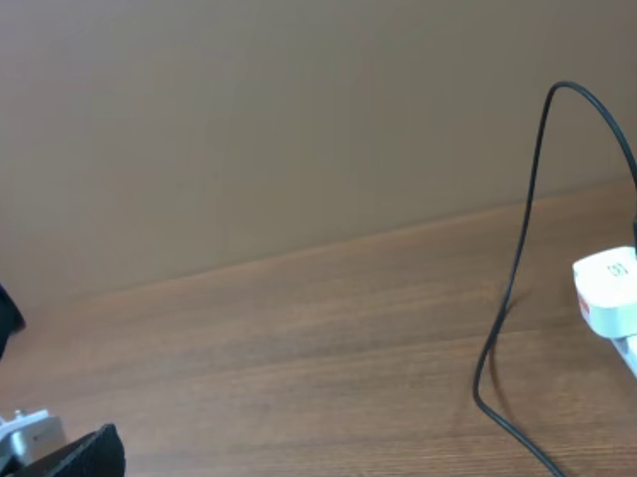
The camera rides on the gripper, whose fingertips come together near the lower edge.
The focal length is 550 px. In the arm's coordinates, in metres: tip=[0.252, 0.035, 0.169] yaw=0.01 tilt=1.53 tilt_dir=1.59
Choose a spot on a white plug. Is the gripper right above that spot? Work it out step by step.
White plug: pixel (636, 292)
Going straight down, the gripper lands: below the image
Offset right in the image ~ 0.107 m
Offset up in the image ~ 0.206 m
Image right, in the arm's axes = (cos(yaw), sin(yaw)) = (cos(0.01), sin(0.01)) = (1.000, 0.010)
Image up, in the arm's axes = (-sin(yaw), cos(yaw)) = (-0.010, 1.000)
Move = offset right * image right + offset up * image up = 0.107 * (1.000, 0.010) + 0.206 * (-0.010, 1.000) = (0.105, 0.207) m
Goal = tip + move = (0.252, 0.035) + (0.105, 0.207) = (0.357, 0.242) m
Length of the move = sqrt(0.105**2 + 0.207**2) = 0.232 m
Lined up (within 0.02 m)? 0.232 >= 0.02, so no
